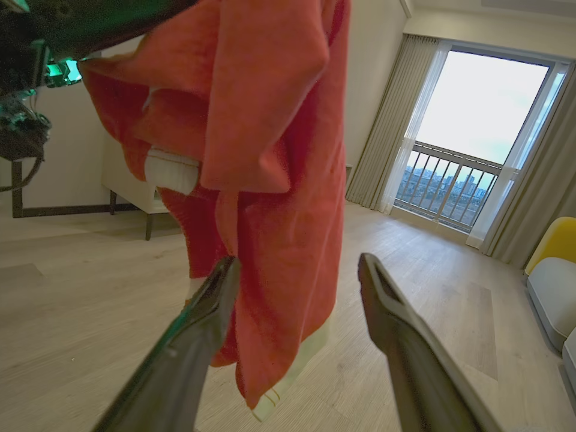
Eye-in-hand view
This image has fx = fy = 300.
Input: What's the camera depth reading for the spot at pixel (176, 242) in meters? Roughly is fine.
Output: About 1.4 m
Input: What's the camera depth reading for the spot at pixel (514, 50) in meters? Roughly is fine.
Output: About 2.8 m
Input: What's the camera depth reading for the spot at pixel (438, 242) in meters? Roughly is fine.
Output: About 3.0 m
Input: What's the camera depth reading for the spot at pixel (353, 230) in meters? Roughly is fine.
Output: About 2.5 m
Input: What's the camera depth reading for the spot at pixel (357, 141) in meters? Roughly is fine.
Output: About 3.6 m
